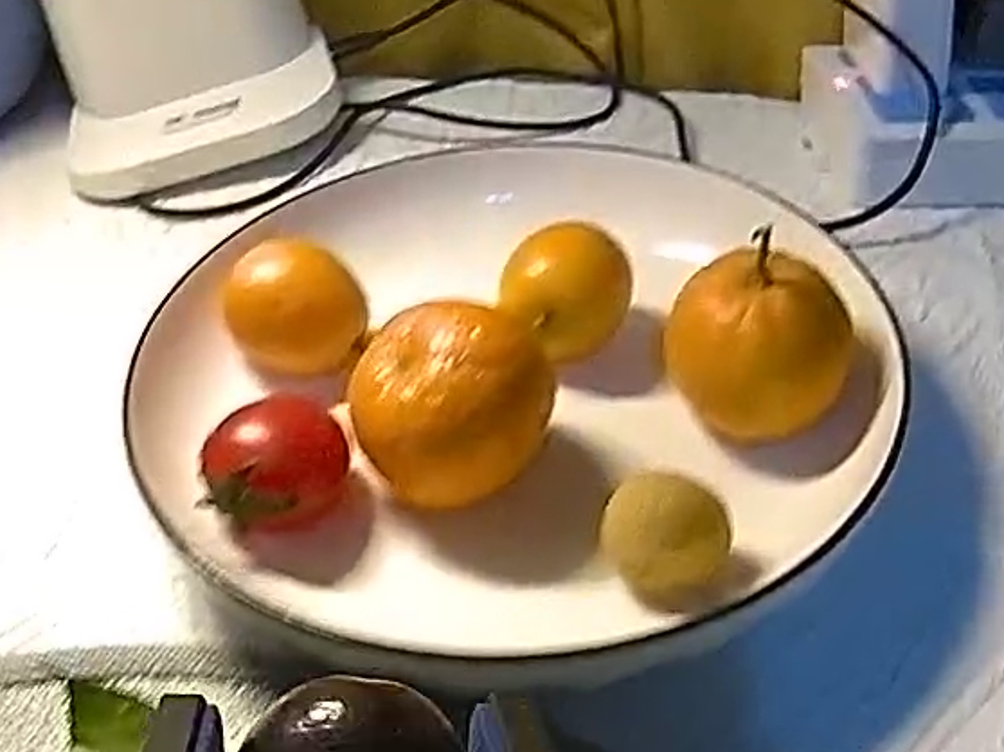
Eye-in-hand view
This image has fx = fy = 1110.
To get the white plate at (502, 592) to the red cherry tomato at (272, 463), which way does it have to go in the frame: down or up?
up

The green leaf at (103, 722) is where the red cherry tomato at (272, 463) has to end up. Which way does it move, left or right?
left

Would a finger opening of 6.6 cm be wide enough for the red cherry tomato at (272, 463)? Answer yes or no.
yes

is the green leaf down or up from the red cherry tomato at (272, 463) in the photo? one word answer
down

